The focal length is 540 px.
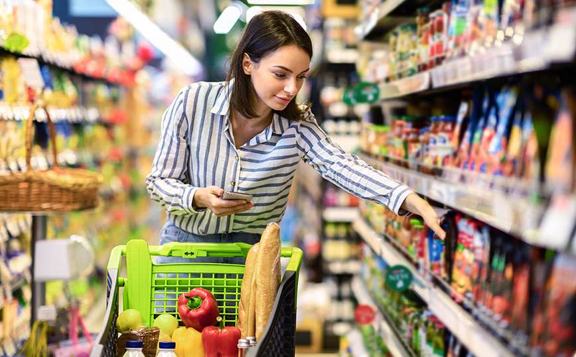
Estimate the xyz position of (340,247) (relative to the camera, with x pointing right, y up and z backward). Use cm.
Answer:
(47, -62, -488)

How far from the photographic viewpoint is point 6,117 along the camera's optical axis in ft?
9.95

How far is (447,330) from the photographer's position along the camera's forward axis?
86.9 inches

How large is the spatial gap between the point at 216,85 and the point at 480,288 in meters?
1.12

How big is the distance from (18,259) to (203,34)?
51.0 feet

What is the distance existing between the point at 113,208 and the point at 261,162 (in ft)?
14.1

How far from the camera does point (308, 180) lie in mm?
6816

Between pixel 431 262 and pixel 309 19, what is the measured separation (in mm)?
4578

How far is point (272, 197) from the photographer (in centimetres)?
188

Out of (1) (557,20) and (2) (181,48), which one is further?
(2) (181,48)

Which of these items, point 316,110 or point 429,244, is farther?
point 316,110

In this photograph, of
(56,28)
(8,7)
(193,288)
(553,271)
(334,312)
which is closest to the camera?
(553,271)

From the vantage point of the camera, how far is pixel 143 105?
7.53 meters

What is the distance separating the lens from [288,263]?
1537 mm

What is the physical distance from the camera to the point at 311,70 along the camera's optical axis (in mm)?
5945

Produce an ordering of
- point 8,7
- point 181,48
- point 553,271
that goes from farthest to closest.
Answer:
point 181,48 → point 8,7 → point 553,271

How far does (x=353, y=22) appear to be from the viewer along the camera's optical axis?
5.06m

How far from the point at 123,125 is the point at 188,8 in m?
8.50

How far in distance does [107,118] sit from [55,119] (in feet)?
4.98

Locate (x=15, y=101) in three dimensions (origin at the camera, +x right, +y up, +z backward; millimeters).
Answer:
(-1576, 444, -3146)

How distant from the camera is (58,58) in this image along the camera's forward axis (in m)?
3.83

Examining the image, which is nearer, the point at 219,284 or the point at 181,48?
the point at 219,284

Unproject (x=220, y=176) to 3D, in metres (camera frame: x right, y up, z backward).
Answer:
(-0.23, 0.01, -1.85)
